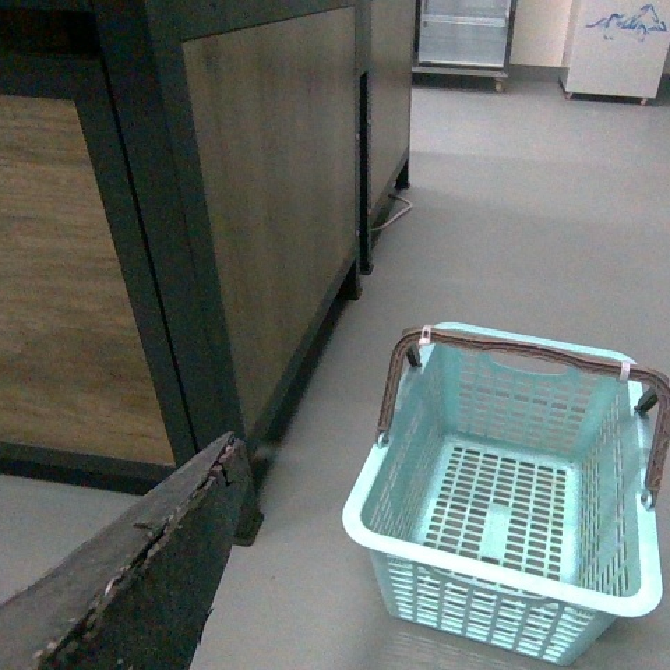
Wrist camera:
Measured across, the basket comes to 11.4 inches.
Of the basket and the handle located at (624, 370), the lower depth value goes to the handle.
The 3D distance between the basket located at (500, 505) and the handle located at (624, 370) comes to 12.1 inches.
